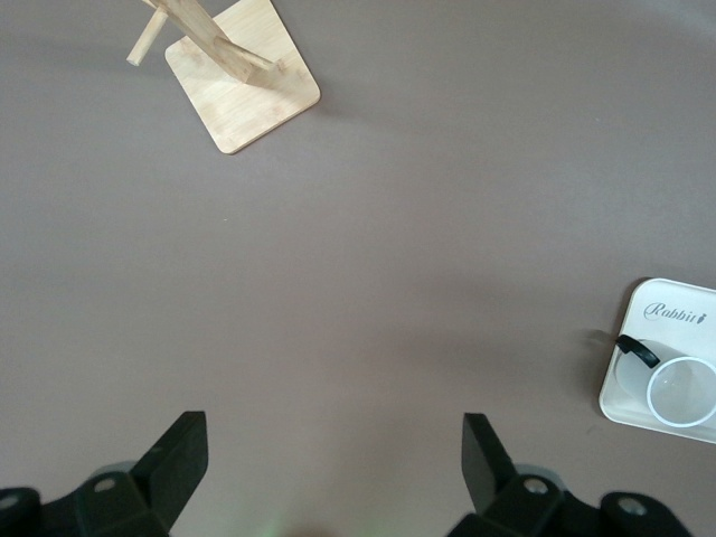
### How far back from the lens is the spot at pixel (539, 377) (inches)? Number only.
25.3

### Looking at this photo, what's the depth of the spot at pixel (188, 59) (inches)? Number only.
23.1

### Need depth of the cup near (680, 393) from the camera. (in inches) Number only.
23.0

### Depth of the spot at pixel (173, 364) from the viewer (inches)? Number only.
25.8

### Does the camera see the spot at pixel (66, 462) at a greater distance than the spot at pixel (198, 57)? True or false?
True

### how far away is the spot at pixel (479, 17) from the camera in this shot
(in inches) Number only.
22.6

### From the cup near (680, 393), how far is the spot at pixel (188, 59) (inches)? Number only.
31.9

